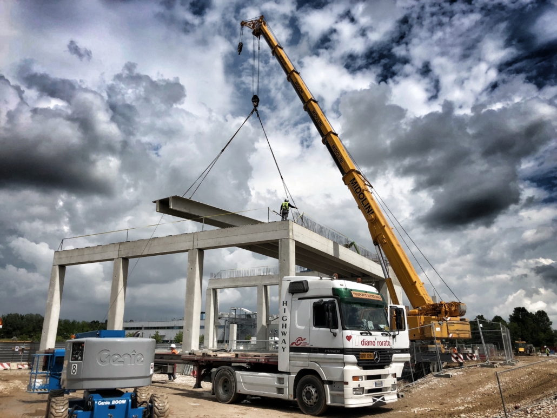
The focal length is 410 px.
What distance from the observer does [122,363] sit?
831cm

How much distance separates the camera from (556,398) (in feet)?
32.7

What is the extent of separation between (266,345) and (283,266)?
419 centimetres

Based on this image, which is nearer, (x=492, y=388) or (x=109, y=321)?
(x=492, y=388)

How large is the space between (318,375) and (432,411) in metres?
3.16

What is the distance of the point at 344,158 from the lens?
68.9ft

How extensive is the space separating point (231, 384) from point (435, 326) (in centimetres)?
866

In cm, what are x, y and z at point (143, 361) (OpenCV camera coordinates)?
(-284, 321, 861)

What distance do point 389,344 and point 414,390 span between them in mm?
3558

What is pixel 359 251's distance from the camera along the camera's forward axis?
27328mm

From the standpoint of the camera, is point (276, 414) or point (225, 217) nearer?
point (276, 414)

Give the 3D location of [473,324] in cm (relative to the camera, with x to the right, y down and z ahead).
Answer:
(825, 490, 1733)

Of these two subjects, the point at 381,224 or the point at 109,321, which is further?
the point at 109,321

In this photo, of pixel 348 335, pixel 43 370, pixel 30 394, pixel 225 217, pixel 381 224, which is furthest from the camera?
pixel 225 217

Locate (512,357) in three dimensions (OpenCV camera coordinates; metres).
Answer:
(10.53, 6.69, 18.44)

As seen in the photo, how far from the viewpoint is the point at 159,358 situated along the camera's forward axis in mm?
16297

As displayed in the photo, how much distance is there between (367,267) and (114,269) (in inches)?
660

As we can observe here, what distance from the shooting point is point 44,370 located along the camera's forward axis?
1268cm

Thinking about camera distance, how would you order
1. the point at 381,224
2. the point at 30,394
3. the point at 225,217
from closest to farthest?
1. the point at 30,394
2. the point at 381,224
3. the point at 225,217

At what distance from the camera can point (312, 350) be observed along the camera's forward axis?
1113cm

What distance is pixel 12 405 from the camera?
41.2 feet

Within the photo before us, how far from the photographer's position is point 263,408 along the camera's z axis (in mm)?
12344

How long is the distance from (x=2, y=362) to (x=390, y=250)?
26382mm
